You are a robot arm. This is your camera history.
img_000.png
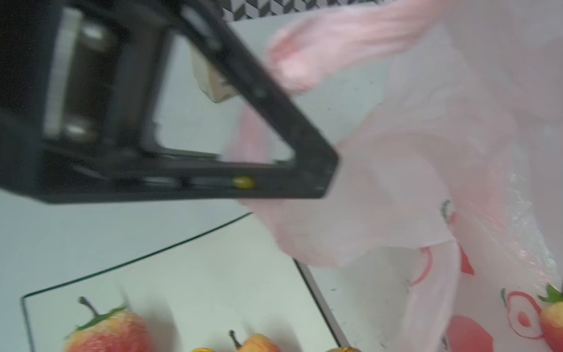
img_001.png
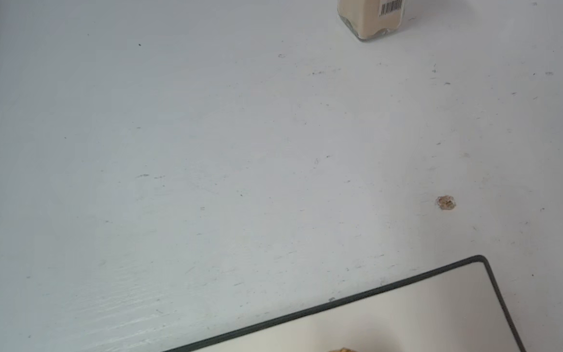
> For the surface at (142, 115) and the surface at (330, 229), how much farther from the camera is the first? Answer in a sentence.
Subtracting the depth of the surface at (330, 229) from that of the surface at (142, 115) gives 5.8 cm.
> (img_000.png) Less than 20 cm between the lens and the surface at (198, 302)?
nope
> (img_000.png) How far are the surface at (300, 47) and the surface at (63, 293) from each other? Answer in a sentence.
In the real scene, the surface at (300, 47) and the surface at (63, 293) are separated by 32.4 cm, point to point.
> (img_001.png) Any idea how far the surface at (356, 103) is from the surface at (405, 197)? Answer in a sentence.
The 3D distance between the surface at (356, 103) and the surface at (405, 197) comes to 8.0 cm.
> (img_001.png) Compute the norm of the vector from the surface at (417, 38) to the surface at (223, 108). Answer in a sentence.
The distance from the surface at (417, 38) to the surface at (223, 108) is 17.1 cm.
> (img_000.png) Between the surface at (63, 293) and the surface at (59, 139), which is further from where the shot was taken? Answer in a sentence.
As for the surface at (59, 139) and the surface at (63, 293), the farther away is the surface at (63, 293).
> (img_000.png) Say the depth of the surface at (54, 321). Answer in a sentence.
The depth of the surface at (54, 321) is 29.0 cm.
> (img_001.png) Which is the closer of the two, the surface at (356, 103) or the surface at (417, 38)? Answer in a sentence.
Of the surface at (356, 103) and the surface at (417, 38), the one in front from the camera's view is the surface at (356, 103).
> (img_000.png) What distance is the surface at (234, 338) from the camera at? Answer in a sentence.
The distance between the lens and the surface at (234, 338) is 27.3 cm.
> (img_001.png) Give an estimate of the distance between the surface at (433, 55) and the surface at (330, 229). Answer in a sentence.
The surface at (433, 55) and the surface at (330, 229) are 17.3 cm apart.
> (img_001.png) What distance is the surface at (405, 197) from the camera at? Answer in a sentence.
The distance from the camera to the surface at (405, 197) is 19.5 cm.
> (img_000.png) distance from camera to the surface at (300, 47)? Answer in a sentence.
From where the picture was taken, the surface at (300, 47) is about 9.3 cm away.
